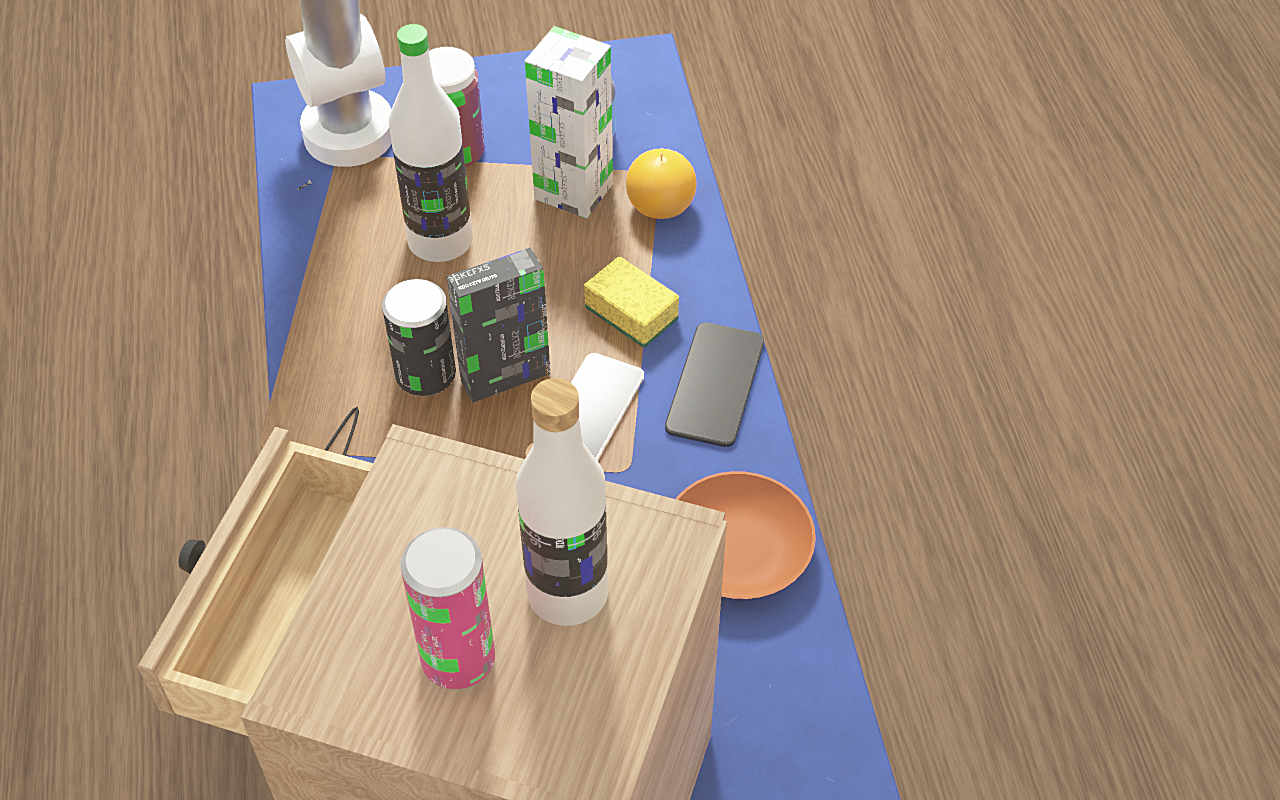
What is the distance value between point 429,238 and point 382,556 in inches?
27.75

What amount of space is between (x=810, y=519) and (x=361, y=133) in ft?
2.44

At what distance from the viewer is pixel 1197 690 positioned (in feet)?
7.93

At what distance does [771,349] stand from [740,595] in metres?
1.25

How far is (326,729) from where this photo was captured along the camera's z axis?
3.757 ft

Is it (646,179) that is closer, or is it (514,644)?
(514,644)

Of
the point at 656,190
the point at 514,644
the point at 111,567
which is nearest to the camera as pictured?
the point at 514,644

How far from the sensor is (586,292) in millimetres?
1832

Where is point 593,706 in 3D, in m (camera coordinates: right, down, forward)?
(-0.033, 0.215, 1.157)

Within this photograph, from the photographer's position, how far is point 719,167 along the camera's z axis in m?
3.08

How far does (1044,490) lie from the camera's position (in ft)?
8.64

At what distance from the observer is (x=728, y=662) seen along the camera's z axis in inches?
62.27

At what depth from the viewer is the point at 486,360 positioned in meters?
1.73

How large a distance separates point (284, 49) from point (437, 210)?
63.33 inches

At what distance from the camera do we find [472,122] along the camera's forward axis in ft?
6.37

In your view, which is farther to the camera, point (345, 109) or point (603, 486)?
point (345, 109)

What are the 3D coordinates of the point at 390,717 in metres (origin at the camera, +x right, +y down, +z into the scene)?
(-0.174, 0.221, 1.151)
